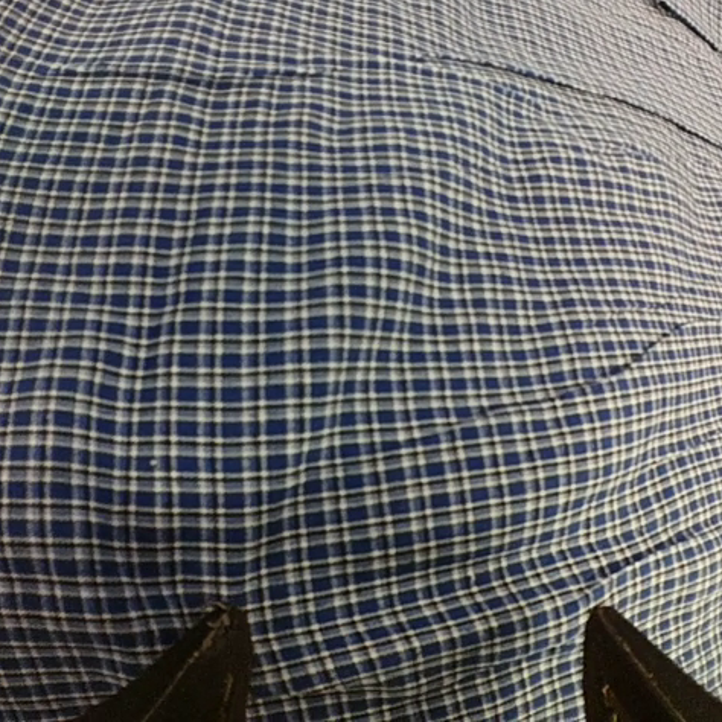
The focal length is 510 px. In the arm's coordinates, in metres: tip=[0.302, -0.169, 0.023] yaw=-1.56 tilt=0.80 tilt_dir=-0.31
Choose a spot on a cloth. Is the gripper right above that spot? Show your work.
Cloth: pixel (416, 326)
Going straight down, the gripper lands at: (399, 627)
Error right in the image ≈ 0.003 m
Error up in the image ≈ 0.071 m
Image right, in the arm's axes = (cos(yaw), sin(yaw)) = (cos(-1.56), sin(-1.56)) = (0.011, -1.000)
Image up, in the arm's axes = (-sin(yaw), cos(yaw)) = (1.000, 0.011)
Move = error right × image right + error up × image up = 0.003 × (0.011, -1.000) + 0.071 × (1.000, 0.011) = (0.071, -0.002) m
Goal = tip + move = (0.302, -0.169) + (0.071, -0.002) = (0.373, -0.171) m
Length of the move = √(0.071² + (-0.002)²) = 0.071 m
Lined up (within 0.02 m)? 0.071 ≥ 0.02, so no
